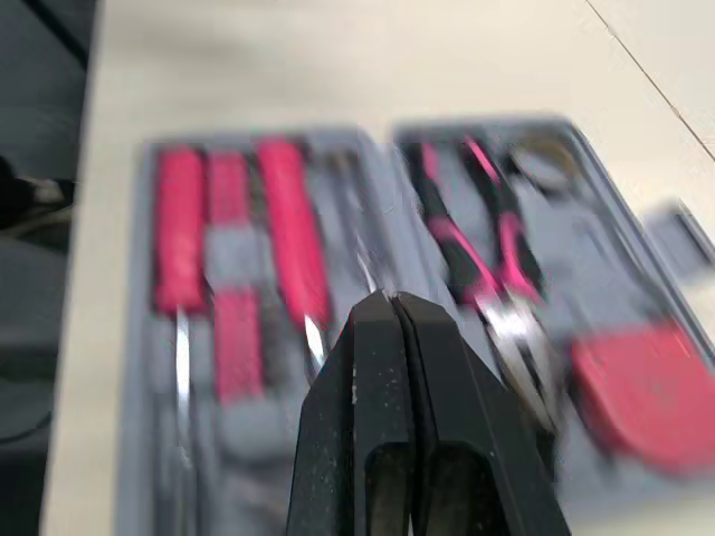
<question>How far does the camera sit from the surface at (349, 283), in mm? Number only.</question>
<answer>197</answer>
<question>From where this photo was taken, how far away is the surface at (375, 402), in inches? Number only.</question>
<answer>2.4</answer>
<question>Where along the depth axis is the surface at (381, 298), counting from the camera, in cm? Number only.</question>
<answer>8.6</answer>
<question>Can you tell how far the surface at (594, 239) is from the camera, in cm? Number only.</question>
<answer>22.5</answer>
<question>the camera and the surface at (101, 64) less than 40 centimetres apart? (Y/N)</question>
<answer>Y</answer>
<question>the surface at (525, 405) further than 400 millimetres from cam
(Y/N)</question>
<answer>N</answer>
